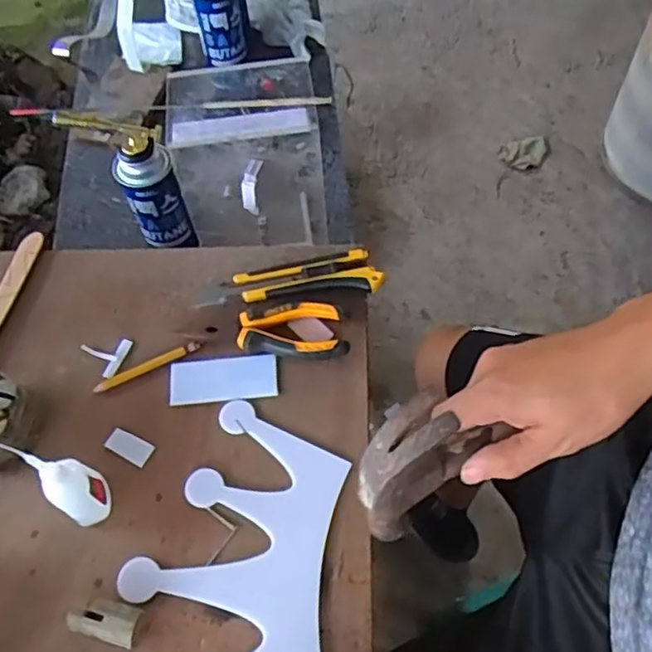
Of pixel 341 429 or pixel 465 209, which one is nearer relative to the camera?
pixel 341 429

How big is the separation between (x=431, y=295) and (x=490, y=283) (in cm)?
15.0

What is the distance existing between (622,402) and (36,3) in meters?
2.542

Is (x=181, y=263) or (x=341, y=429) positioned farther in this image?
(x=181, y=263)

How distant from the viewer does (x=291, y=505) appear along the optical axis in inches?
19.67

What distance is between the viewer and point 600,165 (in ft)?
5.540

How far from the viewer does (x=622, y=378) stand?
376 mm

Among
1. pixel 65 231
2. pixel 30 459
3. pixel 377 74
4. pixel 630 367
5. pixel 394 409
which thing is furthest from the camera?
pixel 377 74

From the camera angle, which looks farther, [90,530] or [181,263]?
[181,263]

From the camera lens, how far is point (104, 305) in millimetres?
599

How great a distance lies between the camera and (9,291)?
60.2 cm

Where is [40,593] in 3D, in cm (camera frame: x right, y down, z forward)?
(-21.4, 20.0, 48.0)

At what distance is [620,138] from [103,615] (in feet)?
4.959

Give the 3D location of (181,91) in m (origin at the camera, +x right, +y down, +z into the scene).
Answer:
(-0.153, -0.248, 0.678)

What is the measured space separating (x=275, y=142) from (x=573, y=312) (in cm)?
101.9

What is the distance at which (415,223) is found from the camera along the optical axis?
155.5 cm

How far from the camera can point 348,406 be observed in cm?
53.7

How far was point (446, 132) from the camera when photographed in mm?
1706

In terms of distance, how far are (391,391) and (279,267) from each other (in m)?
0.834

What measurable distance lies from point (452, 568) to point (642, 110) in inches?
42.67

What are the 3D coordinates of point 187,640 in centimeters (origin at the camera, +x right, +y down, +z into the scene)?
(-10.0, 22.6, 45.9)

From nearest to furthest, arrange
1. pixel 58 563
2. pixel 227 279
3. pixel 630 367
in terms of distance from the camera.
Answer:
pixel 630 367, pixel 58 563, pixel 227 279

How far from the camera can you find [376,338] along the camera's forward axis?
1.429 metres
